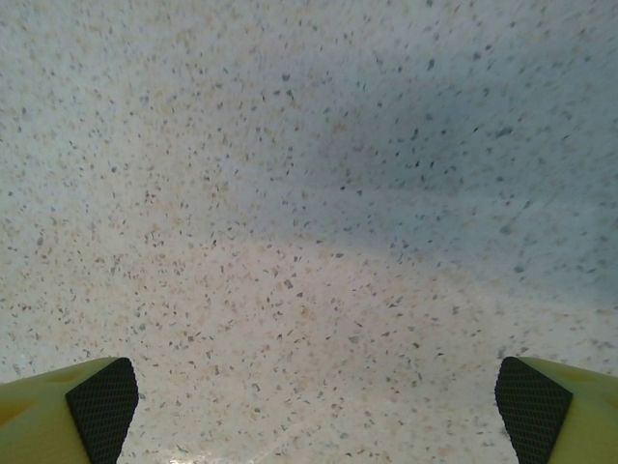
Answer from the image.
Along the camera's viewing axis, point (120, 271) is 20.6cm out.
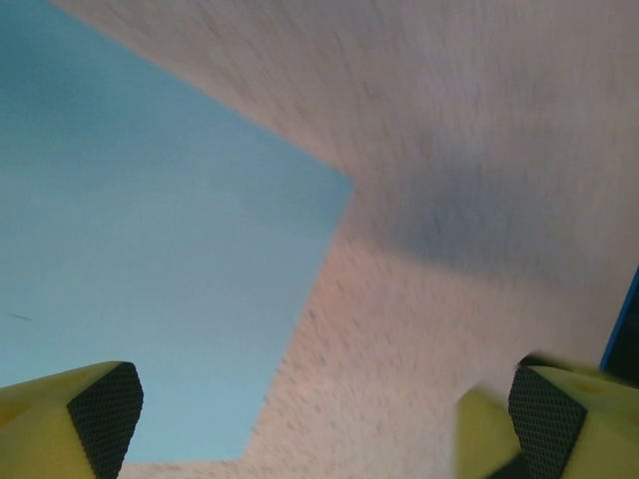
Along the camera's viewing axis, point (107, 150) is 16.6cm out.
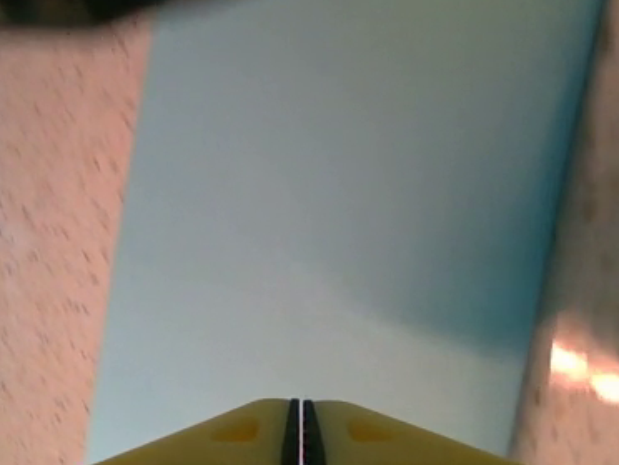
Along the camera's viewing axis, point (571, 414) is 11.0cm out.
